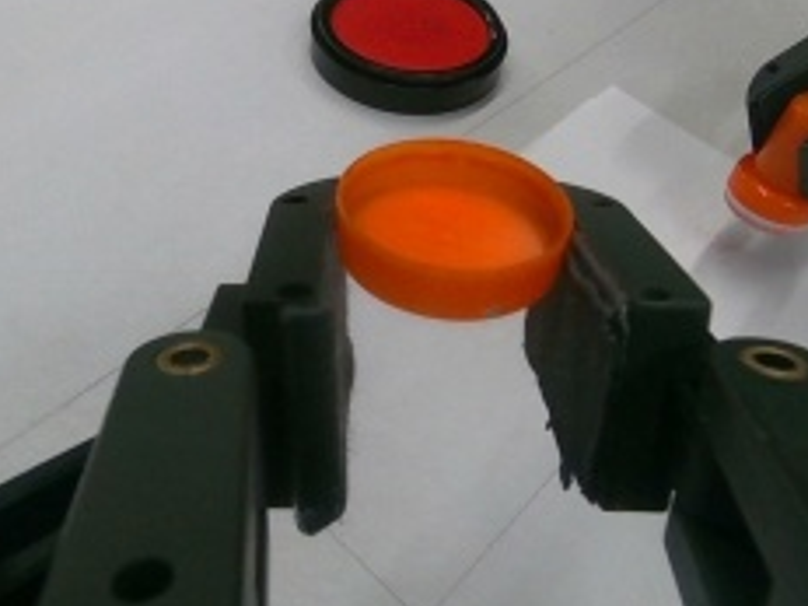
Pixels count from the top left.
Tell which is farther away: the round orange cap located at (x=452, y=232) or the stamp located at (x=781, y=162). the stamp
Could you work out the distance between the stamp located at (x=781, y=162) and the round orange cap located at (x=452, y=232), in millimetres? 135 millimetres
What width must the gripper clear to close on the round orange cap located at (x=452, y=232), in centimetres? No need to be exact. 3 centimetres
